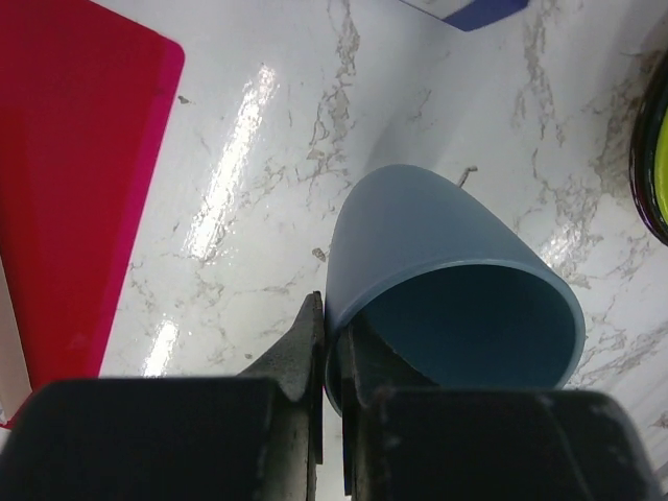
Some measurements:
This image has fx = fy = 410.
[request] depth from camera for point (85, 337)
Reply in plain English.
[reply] It's roughly 0.279 metres from the lens.
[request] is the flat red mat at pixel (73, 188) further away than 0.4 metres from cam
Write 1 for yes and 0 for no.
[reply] 0
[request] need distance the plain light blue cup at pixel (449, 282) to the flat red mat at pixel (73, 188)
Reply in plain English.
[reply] I get 0.215 metres.
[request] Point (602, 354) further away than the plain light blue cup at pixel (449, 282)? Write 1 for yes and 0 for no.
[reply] 1
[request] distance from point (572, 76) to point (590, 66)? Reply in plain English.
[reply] Roughly 0.009 metres.
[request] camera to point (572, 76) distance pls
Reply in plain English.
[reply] It's roughly 0.210 metres from the lens.
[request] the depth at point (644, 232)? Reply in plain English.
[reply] 0.247 metres from the camera.
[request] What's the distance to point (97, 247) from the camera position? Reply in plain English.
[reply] I'd say 0.250 metres.
